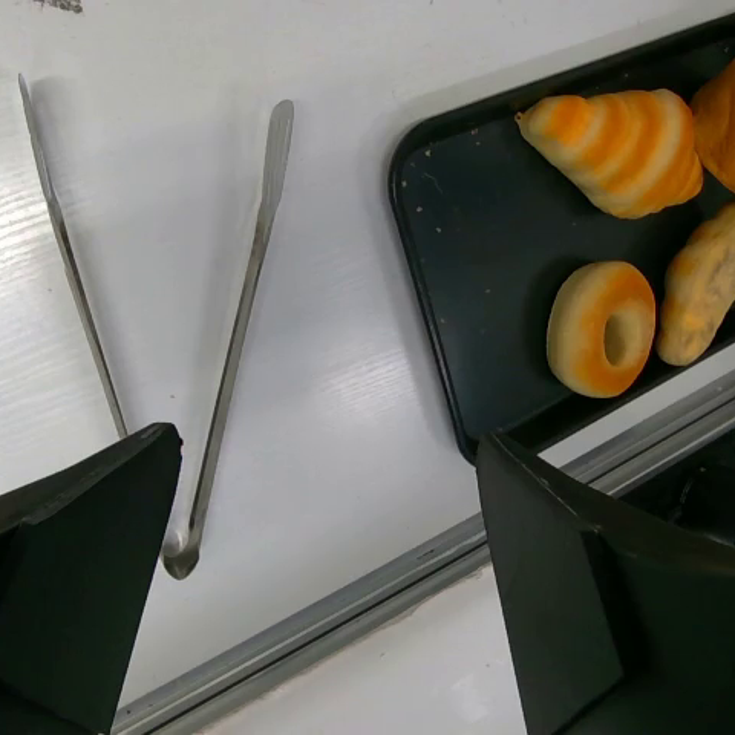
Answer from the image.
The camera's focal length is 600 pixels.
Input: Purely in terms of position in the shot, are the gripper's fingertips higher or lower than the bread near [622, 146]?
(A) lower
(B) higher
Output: A
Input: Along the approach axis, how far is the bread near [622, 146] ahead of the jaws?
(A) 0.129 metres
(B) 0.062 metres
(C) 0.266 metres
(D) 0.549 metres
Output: C
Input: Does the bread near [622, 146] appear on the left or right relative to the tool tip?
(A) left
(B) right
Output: B
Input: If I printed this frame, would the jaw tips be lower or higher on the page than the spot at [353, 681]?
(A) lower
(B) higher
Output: B
